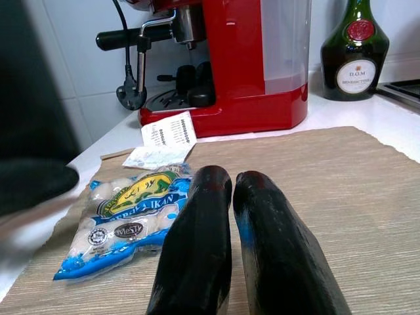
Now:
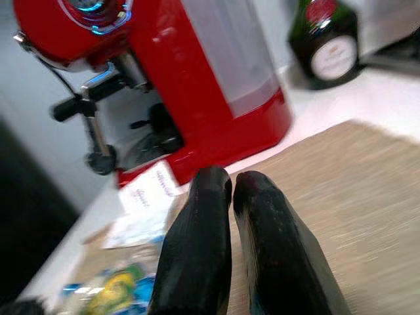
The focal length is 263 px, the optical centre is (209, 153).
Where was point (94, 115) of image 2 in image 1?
[145, 52]
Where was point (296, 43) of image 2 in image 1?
[329, 52]
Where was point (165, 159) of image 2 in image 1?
[191, 111]
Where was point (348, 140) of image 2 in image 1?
[349, 139]
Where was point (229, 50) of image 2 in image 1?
[279, 36]
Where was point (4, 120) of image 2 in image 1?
[40, 32]
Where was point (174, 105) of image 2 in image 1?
[218, 67]
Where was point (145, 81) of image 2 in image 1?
[193, 39]
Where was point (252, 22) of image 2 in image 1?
[304, 20]
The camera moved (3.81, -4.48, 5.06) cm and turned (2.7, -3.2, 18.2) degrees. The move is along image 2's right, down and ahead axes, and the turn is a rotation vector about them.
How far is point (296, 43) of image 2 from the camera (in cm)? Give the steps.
In image 1: (329, 52)
Lens distortion: small
With the camera's turn undone = (329, 52) rotated by (-2.7, 3.2, -18.2) degrees = (308, 29)
Parallax in y = 29 − 43 = -14 px
Pixels from centre = 29 − 153 = -124 px
Depth = (focal length × move down − pixels from centre × move ahead) / parallax = (263 × (-4.48) − (-124) × 5.06) / (-14) = (-1178.24 − (-627.44)) / (-14) = -550.8 / (-14) = 39.3 cm
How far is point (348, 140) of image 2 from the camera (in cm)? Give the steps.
In image 1: (349, 139)
Lens distortion: small
With the camera's turn undone = (349, 139) rotated by (-2.7, 3.2, -18.2) degrees = (358, 104)
Parallax in y = 104 − 140 = -36 px
Pixels from centre = 104 − 153 = -49 px
Depth = (focal length × move down − pixels from centre × move ahead) / parallax = (263 × (-4.48) − (-49) × 5.06) / (-36) = (-1178.24 − (-247.94)) / (-36) = -930.3 / (-36) = 25.8 cm
